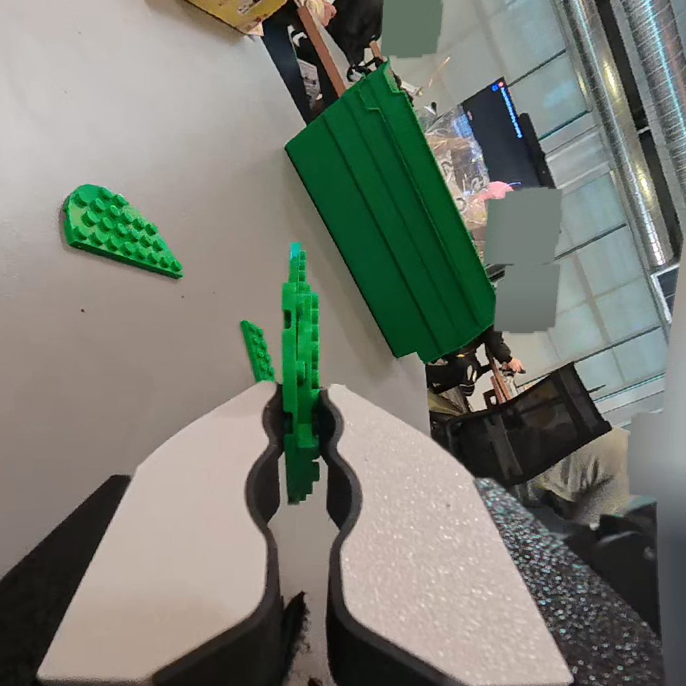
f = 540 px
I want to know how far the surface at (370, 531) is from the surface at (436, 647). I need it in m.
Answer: 0.021
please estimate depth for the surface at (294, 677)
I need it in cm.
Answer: 17.6
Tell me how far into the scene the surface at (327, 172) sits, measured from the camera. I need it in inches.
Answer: 23.7
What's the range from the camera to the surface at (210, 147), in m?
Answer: 0.375
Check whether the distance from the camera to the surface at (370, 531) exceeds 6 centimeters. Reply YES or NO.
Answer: YES
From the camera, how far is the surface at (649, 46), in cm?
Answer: 505.0
